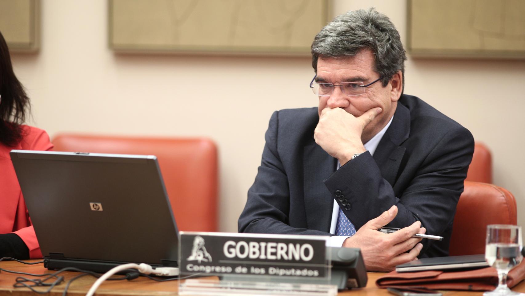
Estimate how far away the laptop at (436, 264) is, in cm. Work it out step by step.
Opposite edges: (396, 266), (486, 260)
Physical size ≈ 17.9 cm
Apparent size = sqrt((486 - 396)^2 + (266 - 260)^2) = 90 px
Focal length ≈ 2030 px
Depth = focal length * physical size / apparent size = 2030 * 17.9 / 90 = 403.7 cm
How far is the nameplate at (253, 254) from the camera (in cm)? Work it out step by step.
Opposite edges: (178, 253), (326, 255)
Physical size ≈ 28.8 cm
Apparent size = sqrt((326 - 178)^2 + (255 - 253)^2) = 148 px
Depth = focal length * physical size / apparent size = 2030 * 28.8 / 148 = 395.0 cm
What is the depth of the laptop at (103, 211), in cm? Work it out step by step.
Opposite edges: (27, 211), (172, 211)
Physical size ≈ 29.2 cm
Apparent size = 172 - 27 = 145 px
Depth = focal length * physical size / apparent size = 2030 * 29.2 / 145 = 408.8 cm
